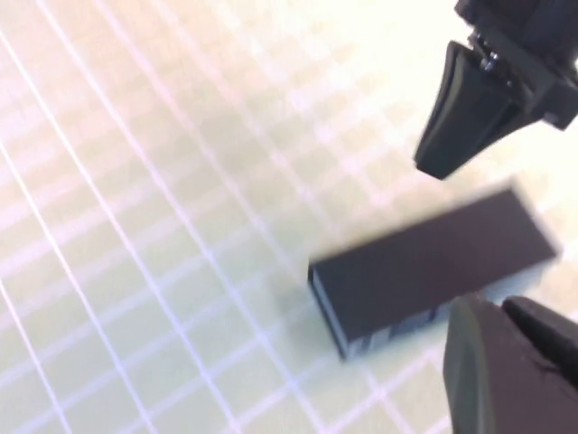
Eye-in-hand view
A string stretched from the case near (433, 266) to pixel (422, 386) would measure 8.2 centimeters.
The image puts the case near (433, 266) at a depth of 37.0 centimeters.
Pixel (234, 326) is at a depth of 39.5 centimeters.
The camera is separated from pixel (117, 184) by 45.0 centimeters.
